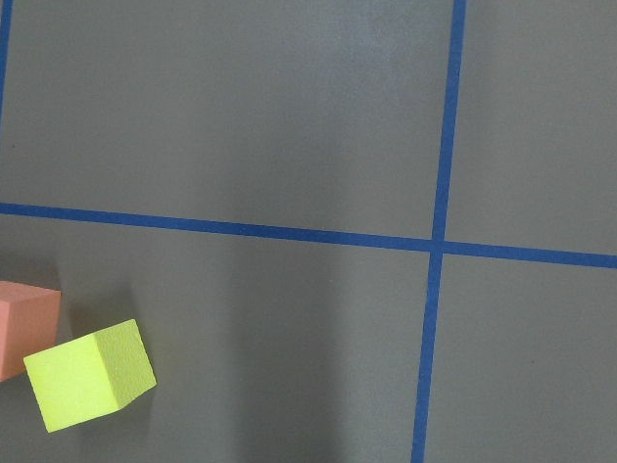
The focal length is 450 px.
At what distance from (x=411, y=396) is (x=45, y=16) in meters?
0.461

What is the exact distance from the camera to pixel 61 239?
404 mm

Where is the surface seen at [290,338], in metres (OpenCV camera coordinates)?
(-0.015, 0.090, 0.379)

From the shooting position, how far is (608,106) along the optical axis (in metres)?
0.348

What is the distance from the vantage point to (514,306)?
1.173 feet

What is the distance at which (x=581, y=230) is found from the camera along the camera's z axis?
0.351 metres

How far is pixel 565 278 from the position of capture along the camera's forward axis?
1.157 feet

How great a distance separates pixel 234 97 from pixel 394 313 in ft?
0.739

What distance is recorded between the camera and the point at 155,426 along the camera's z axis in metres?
0.393

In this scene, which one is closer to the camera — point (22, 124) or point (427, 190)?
point (427, 190)

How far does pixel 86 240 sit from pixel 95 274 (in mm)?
31

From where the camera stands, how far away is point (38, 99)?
1.333ft

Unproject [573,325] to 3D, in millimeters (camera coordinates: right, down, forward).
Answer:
(208, 74, 352)

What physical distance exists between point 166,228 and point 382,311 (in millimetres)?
197

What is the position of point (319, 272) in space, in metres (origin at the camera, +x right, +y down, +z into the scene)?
(0.009, 0.034, 0.376)

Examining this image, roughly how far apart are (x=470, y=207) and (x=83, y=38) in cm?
36.5

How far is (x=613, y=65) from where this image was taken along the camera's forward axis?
34.8 centimetres

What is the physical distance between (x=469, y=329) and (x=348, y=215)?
0.133m

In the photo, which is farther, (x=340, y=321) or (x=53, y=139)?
(x=53, y=139)

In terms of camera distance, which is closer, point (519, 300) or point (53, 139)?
point (519, 300)

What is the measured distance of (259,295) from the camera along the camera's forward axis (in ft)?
1.253
